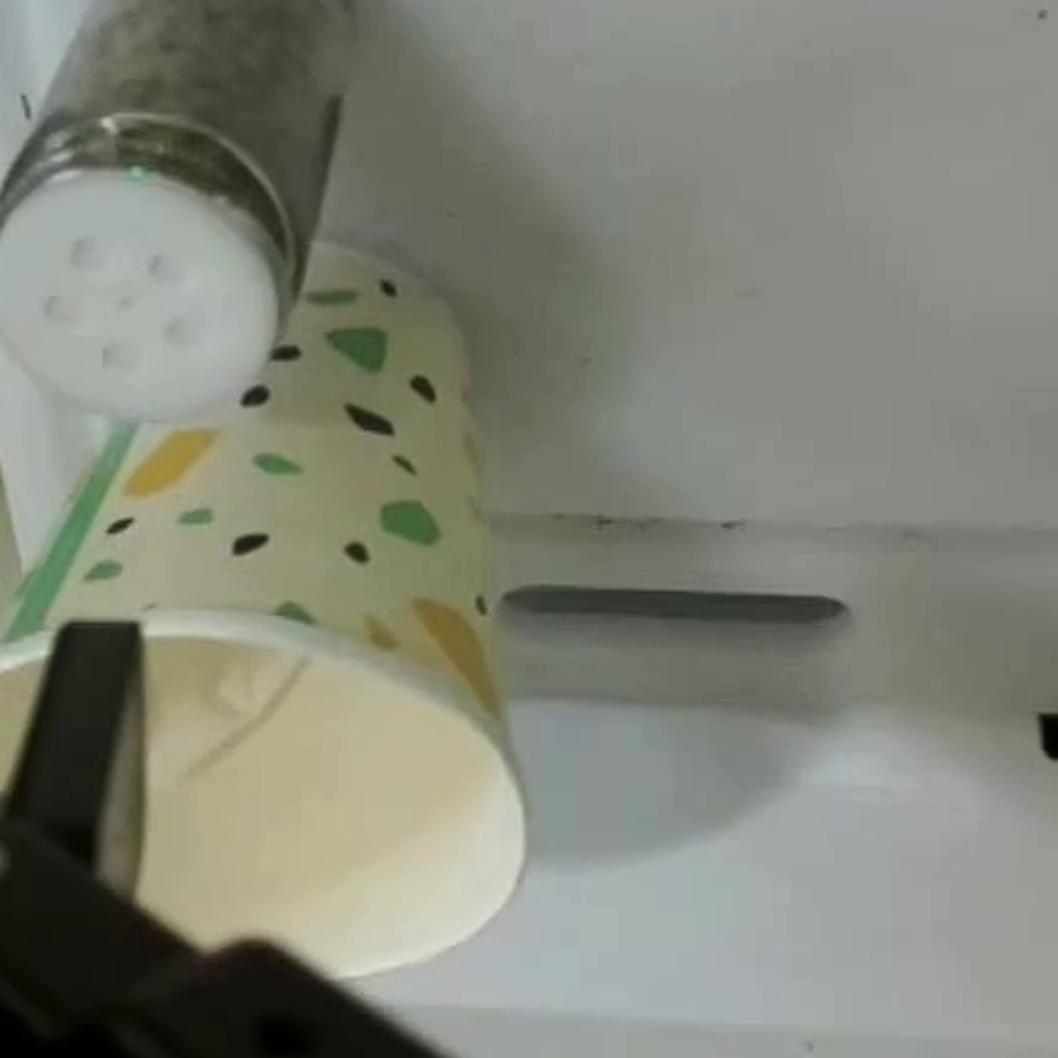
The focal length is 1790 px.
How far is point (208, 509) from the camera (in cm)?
26.6
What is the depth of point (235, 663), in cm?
32.5
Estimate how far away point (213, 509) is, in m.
0.266
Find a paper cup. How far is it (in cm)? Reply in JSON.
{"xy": [272, 531], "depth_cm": 26.0}
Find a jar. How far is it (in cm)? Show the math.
Location: (174, 160)
Opposite edges: (49, 89), (318, 216)
Apparent size = sqrt((318 - 49)^2 + (216 - 89)^2) = 297 px
Actual size ≈ 4.1 cm
Distance from the camera = focal length * actual size / apparent size = 1790 * 4.1 / 297 = 24.7 cm
